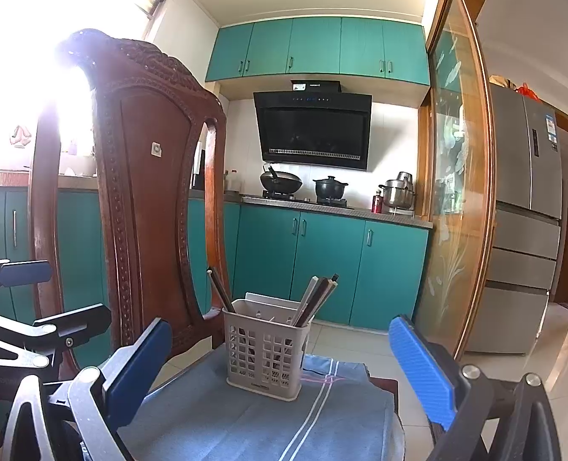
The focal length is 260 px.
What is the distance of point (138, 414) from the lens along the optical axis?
266 mm

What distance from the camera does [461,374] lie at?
0.064 meters

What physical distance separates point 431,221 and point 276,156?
4.297 ft

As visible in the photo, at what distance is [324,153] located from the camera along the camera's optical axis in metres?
2.004

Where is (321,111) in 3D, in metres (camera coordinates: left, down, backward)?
(-0.278, -0.886, -1.790)

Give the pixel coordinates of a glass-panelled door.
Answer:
(455, 190)

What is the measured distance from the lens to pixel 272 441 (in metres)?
0.280

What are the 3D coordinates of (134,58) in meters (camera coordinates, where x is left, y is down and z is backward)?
(0.243, -0.286, -0.305)

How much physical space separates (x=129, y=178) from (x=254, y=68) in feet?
6.187

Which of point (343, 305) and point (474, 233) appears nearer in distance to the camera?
point (474, 233)

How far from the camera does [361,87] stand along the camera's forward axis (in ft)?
5.827

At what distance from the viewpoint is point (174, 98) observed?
16.20 inches

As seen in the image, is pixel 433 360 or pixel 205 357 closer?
pixel 433 360

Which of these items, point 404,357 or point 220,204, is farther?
point 220,204

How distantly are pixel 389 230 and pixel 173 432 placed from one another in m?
1.522

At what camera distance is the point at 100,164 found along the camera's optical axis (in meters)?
0.284

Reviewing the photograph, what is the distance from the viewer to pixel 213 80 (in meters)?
1.868

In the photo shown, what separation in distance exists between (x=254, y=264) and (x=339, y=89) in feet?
4.833

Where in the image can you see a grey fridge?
[527,224]
